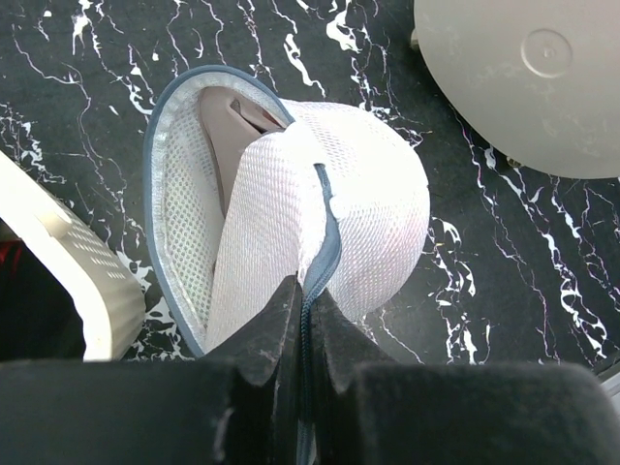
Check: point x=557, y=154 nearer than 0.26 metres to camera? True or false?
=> False.
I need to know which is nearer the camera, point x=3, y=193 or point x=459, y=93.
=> Point x=3, y=193.
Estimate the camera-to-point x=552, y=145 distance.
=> 0.342 metres.
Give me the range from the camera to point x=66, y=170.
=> 0.339 metres.
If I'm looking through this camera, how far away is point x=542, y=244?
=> 0.430 metres.
